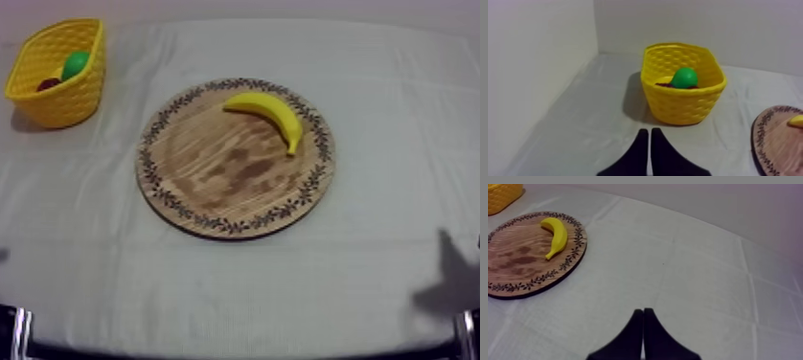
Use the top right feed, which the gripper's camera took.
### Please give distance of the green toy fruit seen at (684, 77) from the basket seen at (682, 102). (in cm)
15.3

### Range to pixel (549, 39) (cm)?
45.7

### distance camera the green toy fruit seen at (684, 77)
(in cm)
49.2

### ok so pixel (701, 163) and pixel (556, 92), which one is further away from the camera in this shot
pixel (556, 92)

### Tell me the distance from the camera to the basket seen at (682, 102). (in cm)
35.6

